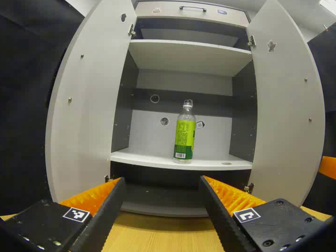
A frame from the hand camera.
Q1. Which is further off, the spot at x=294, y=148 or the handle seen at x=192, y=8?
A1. the handle seen at x=192, y=8

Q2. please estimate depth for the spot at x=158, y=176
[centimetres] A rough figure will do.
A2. 65 cm

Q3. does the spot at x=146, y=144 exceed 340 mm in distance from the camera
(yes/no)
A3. yes

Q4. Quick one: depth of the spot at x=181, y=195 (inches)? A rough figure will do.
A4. 22 in

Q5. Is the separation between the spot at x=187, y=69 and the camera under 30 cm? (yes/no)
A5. no

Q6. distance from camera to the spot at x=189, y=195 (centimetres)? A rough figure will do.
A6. 56 cm

